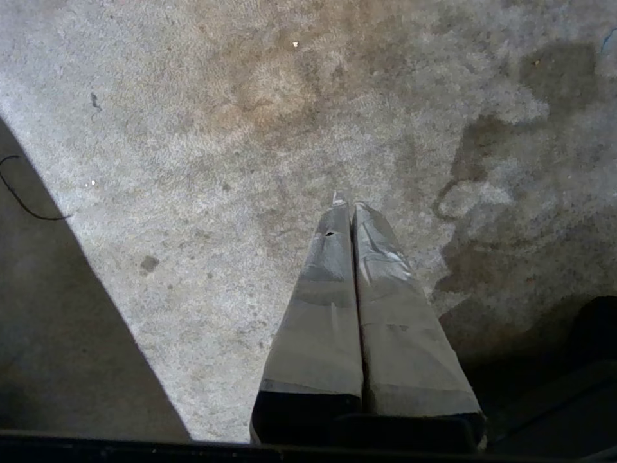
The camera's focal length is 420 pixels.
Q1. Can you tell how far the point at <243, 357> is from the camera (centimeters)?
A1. The camera is 52.6 centimeters from the point at <243, 357>.

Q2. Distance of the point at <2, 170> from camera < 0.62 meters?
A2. yes

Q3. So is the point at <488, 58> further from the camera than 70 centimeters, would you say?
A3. no

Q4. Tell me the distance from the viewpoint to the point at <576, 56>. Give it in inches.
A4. The depth is 16.0 inches.

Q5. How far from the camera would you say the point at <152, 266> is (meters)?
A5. Its depth is about 0.498 meters.

